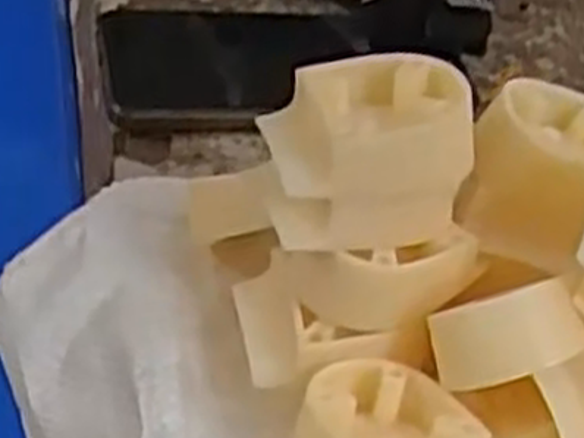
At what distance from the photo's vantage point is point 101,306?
0.401 m

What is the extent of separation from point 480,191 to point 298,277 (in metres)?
0.071

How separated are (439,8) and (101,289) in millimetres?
235

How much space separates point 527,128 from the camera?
0.380 m

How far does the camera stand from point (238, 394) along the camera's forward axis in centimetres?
38.0

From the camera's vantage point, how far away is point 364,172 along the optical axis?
0.338m

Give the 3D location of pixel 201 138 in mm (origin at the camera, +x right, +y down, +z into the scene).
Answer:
(-37, -33, 483)

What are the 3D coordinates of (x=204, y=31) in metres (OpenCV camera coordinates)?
(-0.042, -0.091, 0.569)

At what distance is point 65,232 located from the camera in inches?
17.07

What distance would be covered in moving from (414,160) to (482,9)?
0.796ft

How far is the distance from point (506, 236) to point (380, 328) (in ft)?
0.195

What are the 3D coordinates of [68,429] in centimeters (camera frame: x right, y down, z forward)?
(-7.6, 7.2, 38.9)

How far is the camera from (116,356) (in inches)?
15.11

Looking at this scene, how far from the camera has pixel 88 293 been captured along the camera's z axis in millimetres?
408

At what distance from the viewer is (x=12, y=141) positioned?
0.810 meters

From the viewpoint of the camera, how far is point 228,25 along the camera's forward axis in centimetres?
56.9
